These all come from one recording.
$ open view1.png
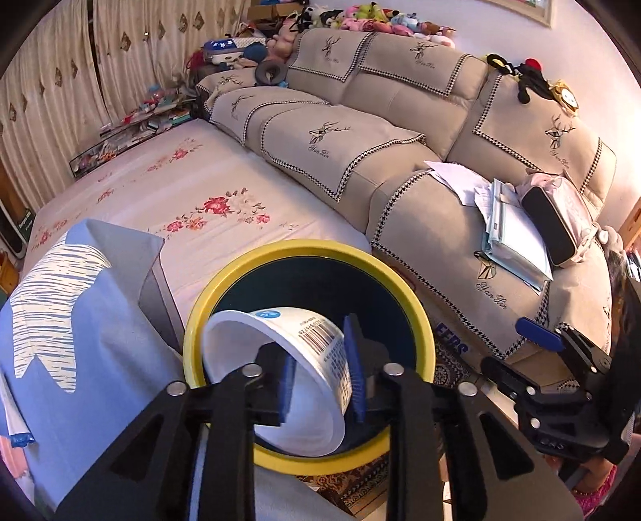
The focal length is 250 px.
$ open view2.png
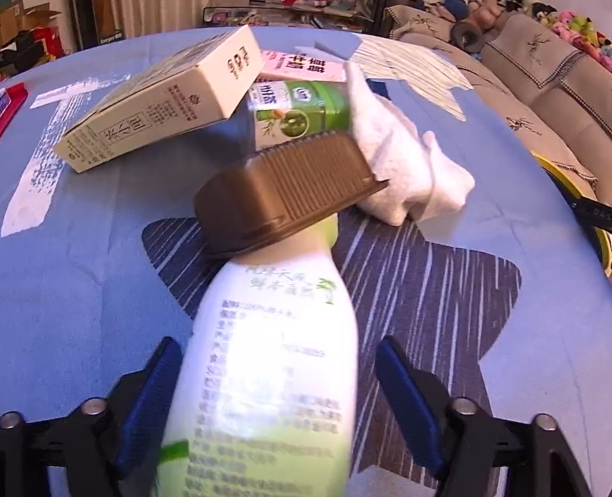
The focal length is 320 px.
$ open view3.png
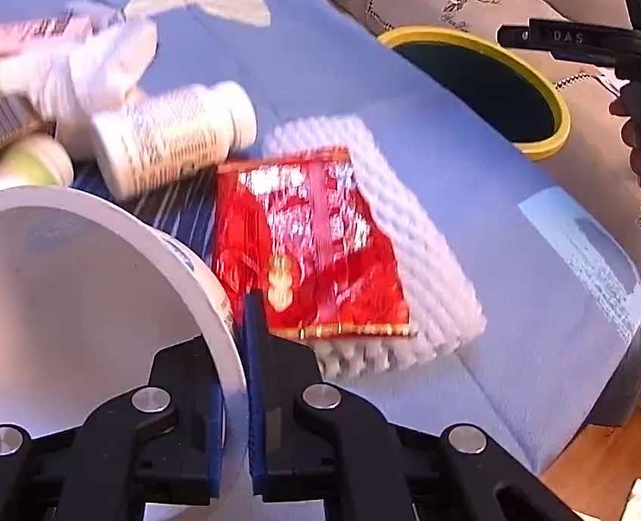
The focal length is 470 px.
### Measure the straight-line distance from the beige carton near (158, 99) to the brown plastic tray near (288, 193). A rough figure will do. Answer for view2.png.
approximately 85 mm

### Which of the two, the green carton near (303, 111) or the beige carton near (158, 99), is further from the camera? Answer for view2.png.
the green carton

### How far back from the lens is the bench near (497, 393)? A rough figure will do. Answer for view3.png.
approximately 204 mm

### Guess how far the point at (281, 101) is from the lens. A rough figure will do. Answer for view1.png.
approximately 1185 mm

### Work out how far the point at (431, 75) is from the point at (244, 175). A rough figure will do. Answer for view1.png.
approximately 1117 mm

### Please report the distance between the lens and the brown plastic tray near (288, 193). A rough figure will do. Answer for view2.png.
approximately 98 mm

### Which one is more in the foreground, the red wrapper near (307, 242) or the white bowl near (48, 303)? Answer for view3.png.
the white bowl

